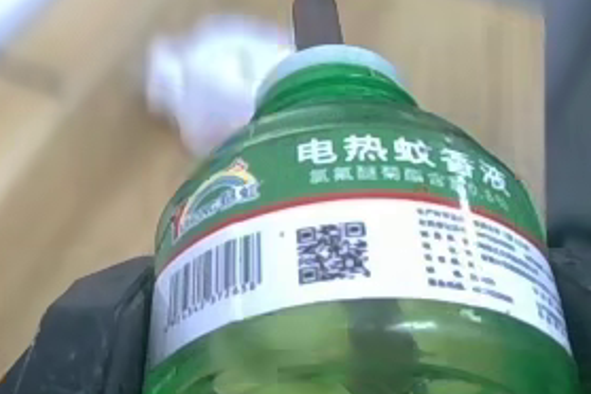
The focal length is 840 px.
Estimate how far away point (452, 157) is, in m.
0.080
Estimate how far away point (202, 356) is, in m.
0.071
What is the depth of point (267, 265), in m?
0.071
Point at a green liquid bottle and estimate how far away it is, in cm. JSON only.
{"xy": [359, 356], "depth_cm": 6.8}
